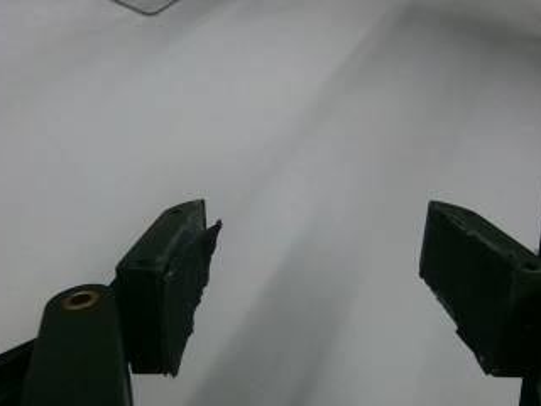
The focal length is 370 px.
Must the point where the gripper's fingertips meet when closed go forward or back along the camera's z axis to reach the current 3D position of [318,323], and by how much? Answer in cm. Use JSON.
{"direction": "forward", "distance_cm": 6.4}

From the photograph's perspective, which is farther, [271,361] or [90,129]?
[90,129]

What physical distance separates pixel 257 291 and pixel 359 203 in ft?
0.269

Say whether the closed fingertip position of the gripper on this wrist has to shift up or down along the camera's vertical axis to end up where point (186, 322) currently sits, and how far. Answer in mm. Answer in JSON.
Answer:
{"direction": "down", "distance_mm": 20}

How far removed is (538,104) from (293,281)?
0.866ft

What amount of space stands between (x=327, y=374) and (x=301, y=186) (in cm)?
10.4

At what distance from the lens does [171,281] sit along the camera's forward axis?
2.89 inches

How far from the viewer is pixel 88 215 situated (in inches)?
7.76

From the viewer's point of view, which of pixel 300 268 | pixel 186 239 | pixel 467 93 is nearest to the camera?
pixel 186 239

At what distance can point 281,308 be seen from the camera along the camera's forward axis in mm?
179

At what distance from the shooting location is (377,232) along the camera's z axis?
0.686ft

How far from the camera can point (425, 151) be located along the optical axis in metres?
0.249

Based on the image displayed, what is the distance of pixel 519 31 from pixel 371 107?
0.218 metres

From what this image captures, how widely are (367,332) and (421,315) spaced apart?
0.102ft

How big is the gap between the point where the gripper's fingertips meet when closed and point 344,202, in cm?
11.0

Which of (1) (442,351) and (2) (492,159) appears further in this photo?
(2) (492,159)

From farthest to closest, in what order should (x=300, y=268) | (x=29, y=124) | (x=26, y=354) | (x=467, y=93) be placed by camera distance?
(x=467, y=93), (x=29, y=124), (x=300, y=268), (x=26, y=354)

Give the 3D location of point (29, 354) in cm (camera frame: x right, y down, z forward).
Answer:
(-4.2, 2.6, 6.5)

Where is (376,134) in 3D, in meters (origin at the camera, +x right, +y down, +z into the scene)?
(0.074, -0.048, 0.252)

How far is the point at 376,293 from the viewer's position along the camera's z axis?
0.188 meters

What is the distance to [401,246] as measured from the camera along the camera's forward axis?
205mm

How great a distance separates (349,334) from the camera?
176mm

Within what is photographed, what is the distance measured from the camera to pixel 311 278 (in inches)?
7.46

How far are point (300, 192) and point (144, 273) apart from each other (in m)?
0.157

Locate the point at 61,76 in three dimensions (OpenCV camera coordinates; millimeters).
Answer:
(-141, -85, 251)

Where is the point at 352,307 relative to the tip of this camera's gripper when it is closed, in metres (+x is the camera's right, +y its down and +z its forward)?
(0.027, 0.045, 0.070)

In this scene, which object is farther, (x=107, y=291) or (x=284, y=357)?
(x=284, y=357)
